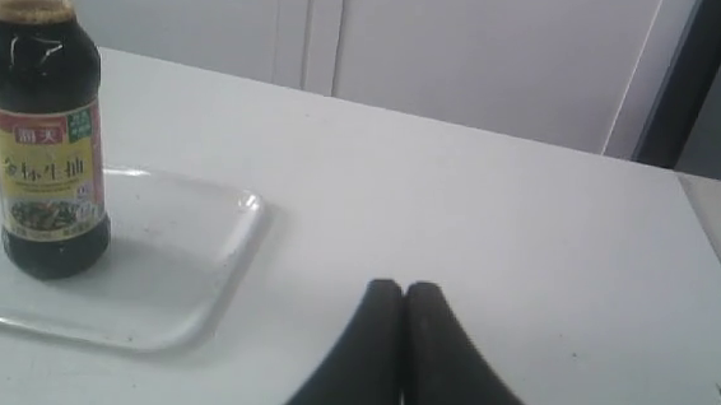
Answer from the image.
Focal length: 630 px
### Tell me whether the bottle near (50,144) or the tray near (185,236) is closer to the end effector's fingertips.
the bottle

